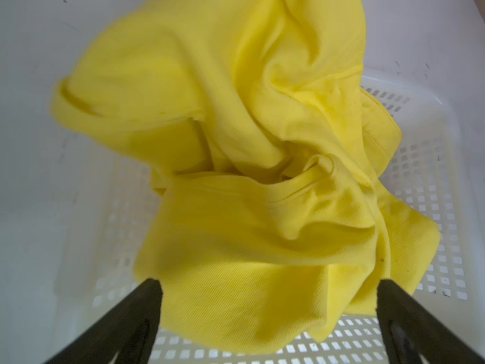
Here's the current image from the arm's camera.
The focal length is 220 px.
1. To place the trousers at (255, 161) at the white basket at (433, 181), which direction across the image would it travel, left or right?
right
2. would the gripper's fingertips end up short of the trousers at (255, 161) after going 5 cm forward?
yes
